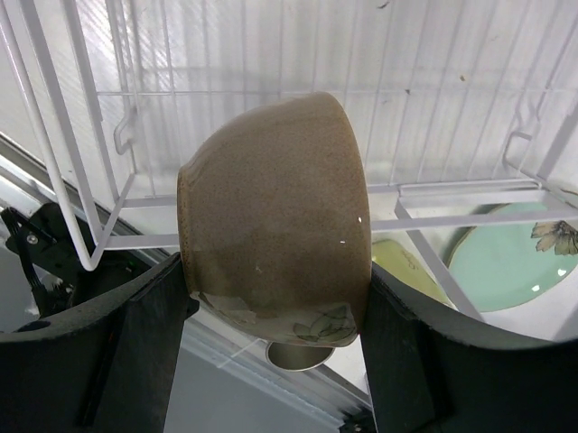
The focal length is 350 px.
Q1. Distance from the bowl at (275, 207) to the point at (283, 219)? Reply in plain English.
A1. Straight-line distance, the point at (283, 219) to the bowl at (275, 207): 0.5 centimeters.

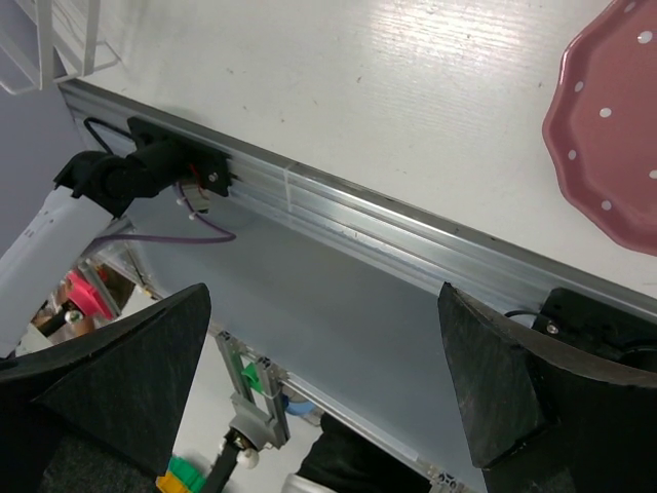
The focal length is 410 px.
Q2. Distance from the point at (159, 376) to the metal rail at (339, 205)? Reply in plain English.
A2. Straight-line distance, the metal rail at (339, 205) to the point at (159, 376): 35.9 centimeters.

